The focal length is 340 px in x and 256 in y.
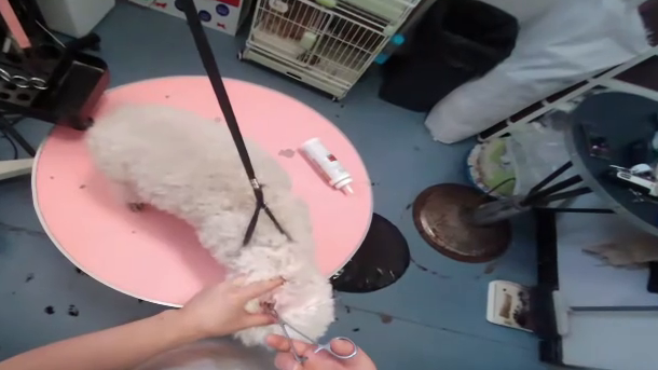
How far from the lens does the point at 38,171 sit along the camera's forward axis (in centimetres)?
58.5

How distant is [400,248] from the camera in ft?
3.587

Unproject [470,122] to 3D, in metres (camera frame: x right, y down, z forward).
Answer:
(0.722, -0.414, 2.201)

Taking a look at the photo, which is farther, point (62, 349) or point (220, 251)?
point (220, 251)

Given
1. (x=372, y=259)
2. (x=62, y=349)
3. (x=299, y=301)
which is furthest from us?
(x=372, y=259)

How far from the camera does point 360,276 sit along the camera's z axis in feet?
3.226

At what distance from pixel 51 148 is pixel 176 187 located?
0.431 m

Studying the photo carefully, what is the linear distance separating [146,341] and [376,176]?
1834 mm

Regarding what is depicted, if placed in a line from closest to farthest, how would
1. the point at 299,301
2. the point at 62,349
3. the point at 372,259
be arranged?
the point at 62,349, the point at 299,301, the point at 372,259

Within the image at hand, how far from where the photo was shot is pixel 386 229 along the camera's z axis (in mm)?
1128

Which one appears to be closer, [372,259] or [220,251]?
[220,251]

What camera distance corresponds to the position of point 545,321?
1.927m

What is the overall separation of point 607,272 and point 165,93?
225.2 centimetres

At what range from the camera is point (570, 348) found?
1876 millimetres

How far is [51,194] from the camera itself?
569 mm

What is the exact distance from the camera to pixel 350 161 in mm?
859

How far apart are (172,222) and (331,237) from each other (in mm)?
356

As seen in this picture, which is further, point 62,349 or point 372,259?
point 372,259

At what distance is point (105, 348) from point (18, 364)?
0.076m

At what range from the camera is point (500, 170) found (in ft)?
7.432

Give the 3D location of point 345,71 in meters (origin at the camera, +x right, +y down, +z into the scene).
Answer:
(0.055, -0.741, 1.980)

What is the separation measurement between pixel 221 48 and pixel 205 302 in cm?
221.6

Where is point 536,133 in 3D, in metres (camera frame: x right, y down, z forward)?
(1.087, -0.336, 2.313)
